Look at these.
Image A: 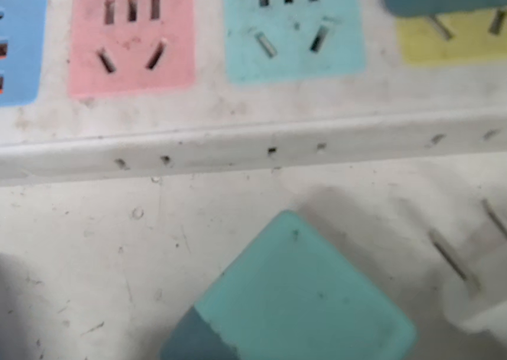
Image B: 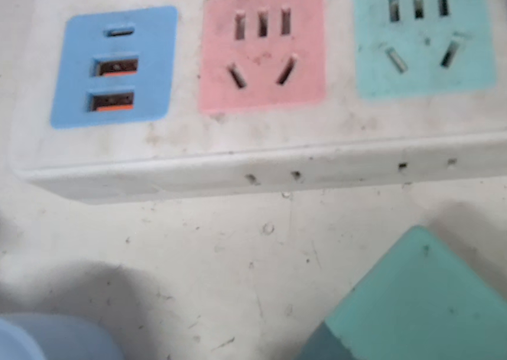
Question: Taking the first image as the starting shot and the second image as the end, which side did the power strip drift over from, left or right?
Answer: left

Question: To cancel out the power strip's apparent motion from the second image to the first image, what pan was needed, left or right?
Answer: left

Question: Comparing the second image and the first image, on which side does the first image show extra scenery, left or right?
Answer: right

